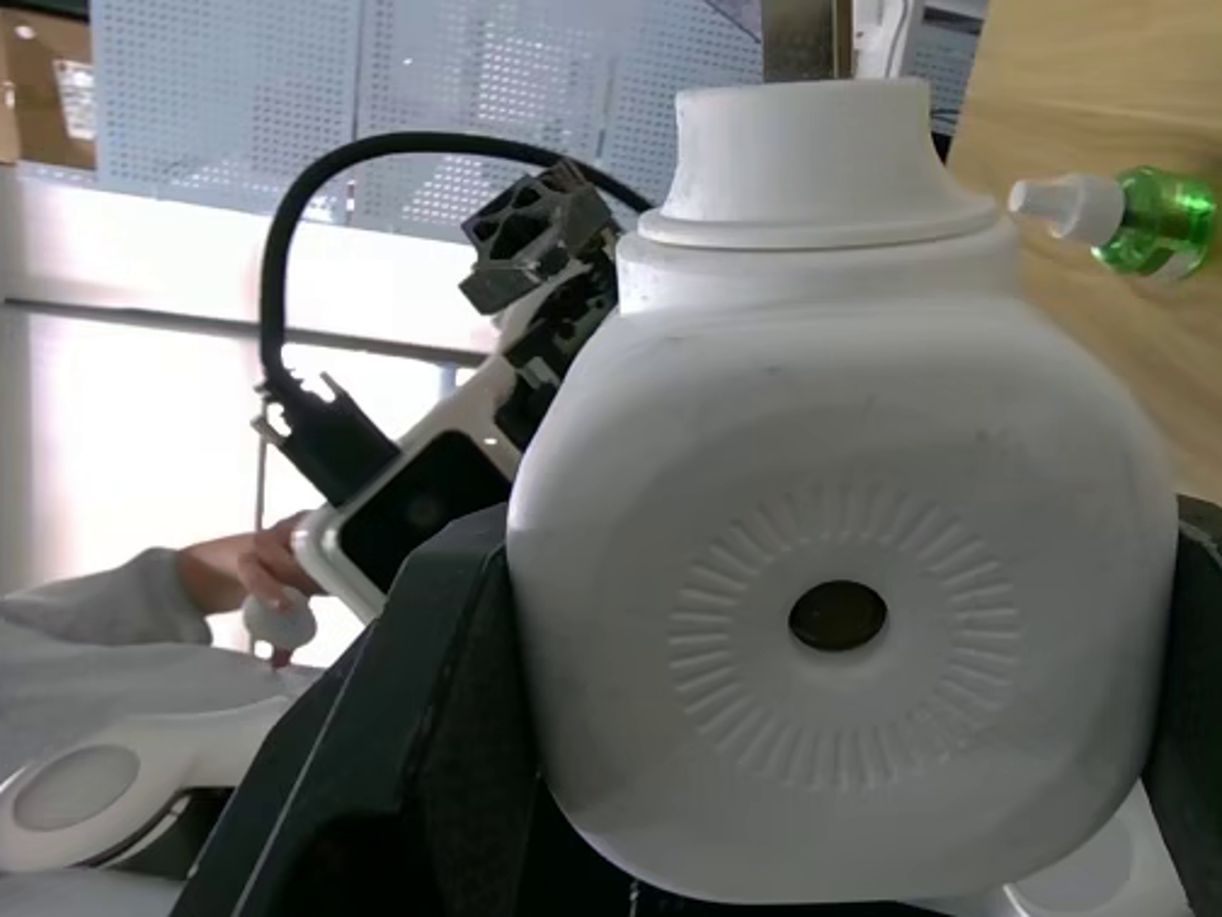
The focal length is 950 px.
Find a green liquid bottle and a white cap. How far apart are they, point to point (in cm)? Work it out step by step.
Green liquid bottle: at (1148, 219), depth ≈ 39.0 cm
White cap: at (1085, 207), depth ≈ 38.7 cm
Gap across the image ≈ 2.8 cm
Depth gap = 39.0 - 38.7 = 0.3 cm
Distance = sqrt(gap across the image^2 + depth gap^2) = sqrt(2.8^2 + 0.3^2) = 2.8 cm
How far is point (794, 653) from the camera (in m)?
0.08
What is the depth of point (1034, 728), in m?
0.08
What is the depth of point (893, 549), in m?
0.08
